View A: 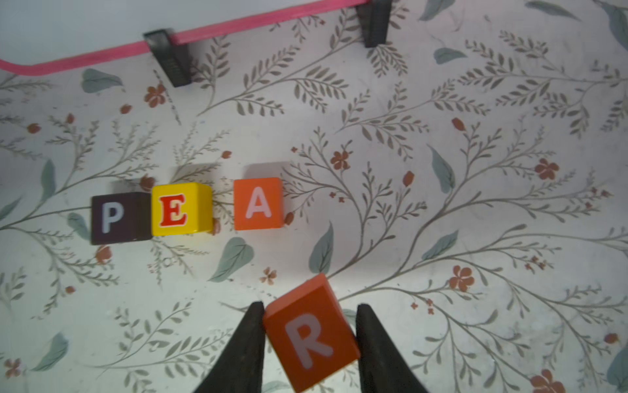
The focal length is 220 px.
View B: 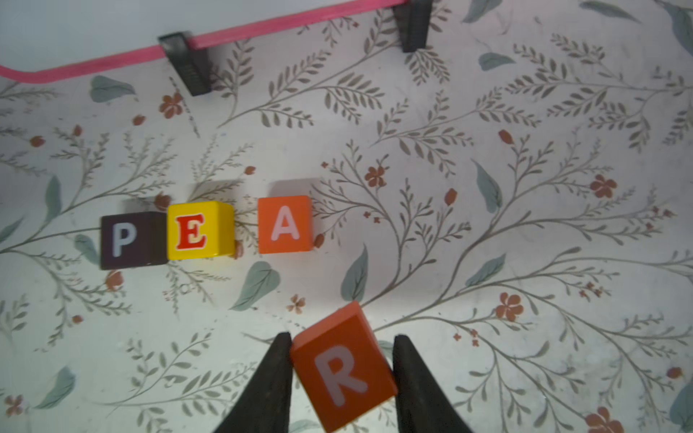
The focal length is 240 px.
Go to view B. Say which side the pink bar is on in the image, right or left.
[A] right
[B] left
[B] left
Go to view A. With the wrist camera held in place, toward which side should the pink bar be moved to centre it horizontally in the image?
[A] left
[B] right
[B] right
